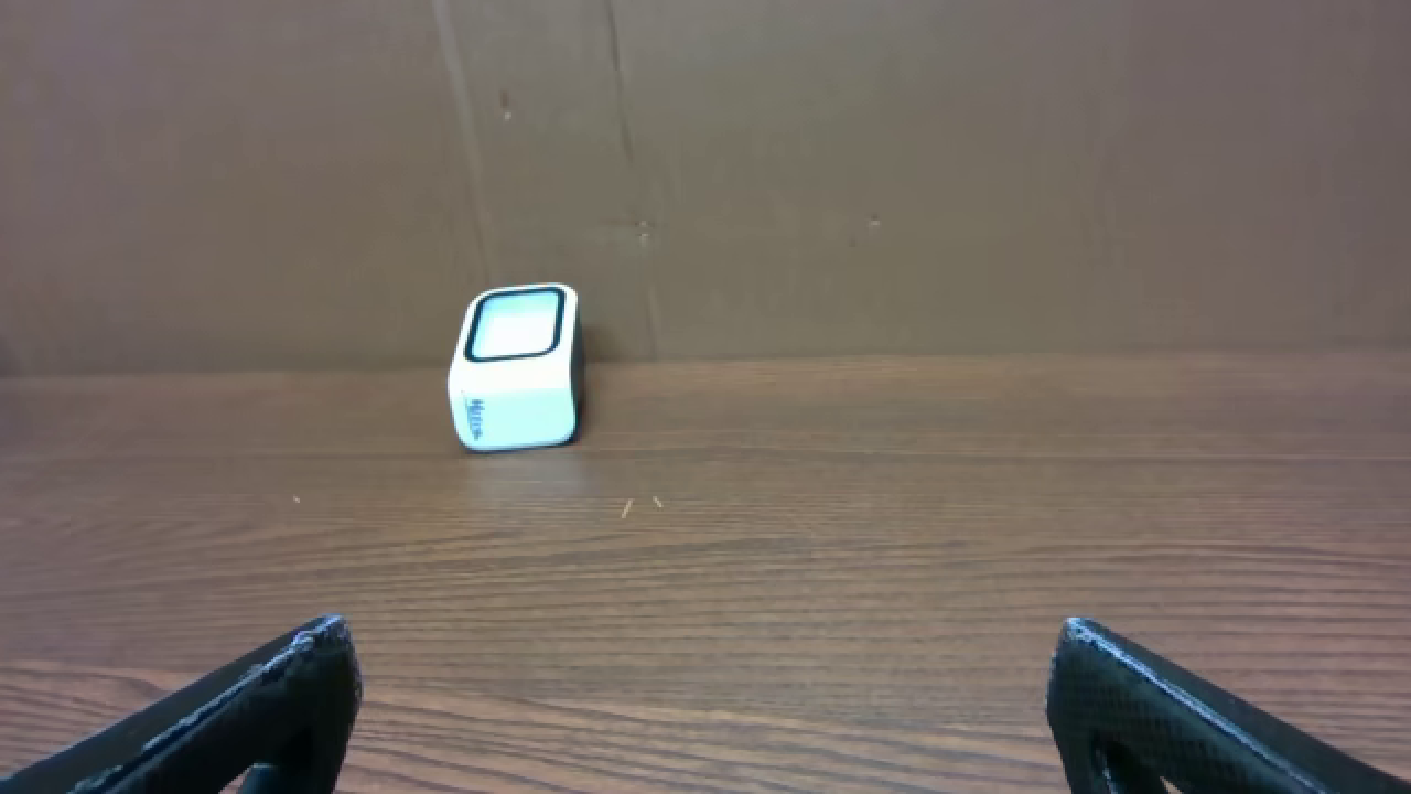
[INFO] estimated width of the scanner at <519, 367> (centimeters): 9.4
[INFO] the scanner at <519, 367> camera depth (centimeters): 51.6
